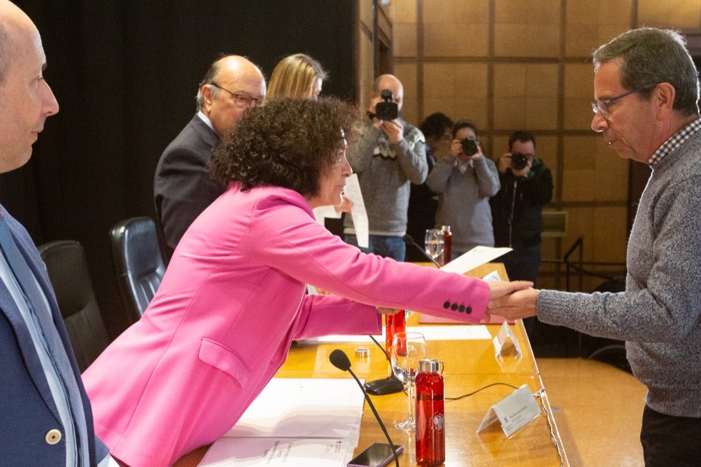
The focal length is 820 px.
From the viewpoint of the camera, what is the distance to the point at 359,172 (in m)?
4.55

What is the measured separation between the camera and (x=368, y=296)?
5.37 feet

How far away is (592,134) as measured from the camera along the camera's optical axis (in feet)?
22.0

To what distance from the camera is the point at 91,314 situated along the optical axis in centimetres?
226

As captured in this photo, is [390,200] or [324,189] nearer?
[324,189]

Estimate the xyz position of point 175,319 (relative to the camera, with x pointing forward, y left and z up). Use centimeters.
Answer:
(157, 33, -16)

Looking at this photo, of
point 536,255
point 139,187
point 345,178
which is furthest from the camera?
point 536,255

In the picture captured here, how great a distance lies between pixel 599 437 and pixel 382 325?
218cm

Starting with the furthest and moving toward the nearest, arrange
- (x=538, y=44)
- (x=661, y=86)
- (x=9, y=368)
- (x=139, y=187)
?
1. (x=538, y=44)
2. (x=139, y=187)
3. (x=661, y=86)
4. (x=9, y=368)

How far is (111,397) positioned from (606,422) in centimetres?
316

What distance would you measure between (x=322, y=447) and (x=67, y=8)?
2.96 metres

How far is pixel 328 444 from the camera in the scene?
5.16 feet

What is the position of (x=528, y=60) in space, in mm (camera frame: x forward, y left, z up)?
(6687, -1448, 1401)

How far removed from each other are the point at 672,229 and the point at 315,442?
0.79m

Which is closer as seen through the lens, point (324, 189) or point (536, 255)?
point (324, 189)

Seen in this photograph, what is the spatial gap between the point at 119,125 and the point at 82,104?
18 cm

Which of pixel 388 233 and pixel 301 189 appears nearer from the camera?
pixel 301 189

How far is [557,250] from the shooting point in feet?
22.1

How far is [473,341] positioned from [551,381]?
2595mm

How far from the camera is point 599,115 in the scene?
169 cm

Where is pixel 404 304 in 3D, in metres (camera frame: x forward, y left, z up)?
(1.68, -0.11, -0.15)

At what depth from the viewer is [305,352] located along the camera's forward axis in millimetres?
2383

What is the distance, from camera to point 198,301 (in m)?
1.58
